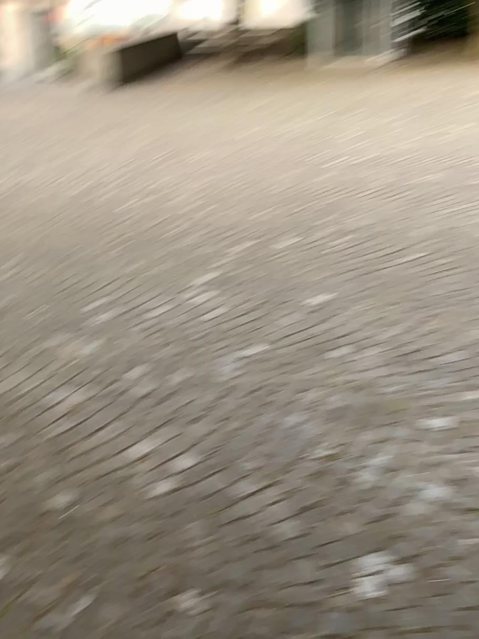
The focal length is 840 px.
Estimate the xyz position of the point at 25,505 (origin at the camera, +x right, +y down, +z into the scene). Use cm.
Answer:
(-75, 65, 299)

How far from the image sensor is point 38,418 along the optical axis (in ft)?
11.7

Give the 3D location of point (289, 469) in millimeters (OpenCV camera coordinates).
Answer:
(177, 530, 3029)

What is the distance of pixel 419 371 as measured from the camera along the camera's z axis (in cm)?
365

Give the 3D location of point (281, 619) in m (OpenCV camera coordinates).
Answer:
(0.11, 0.81, 2.36)

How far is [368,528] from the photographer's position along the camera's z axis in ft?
8.76

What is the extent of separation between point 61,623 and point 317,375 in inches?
65.4

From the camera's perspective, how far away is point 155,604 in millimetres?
2466

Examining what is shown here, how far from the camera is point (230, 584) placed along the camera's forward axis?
2508 mm

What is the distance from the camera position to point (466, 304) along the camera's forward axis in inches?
170

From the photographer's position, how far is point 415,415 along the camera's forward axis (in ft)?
10.8

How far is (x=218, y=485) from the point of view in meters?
2.98

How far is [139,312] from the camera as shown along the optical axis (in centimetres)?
470
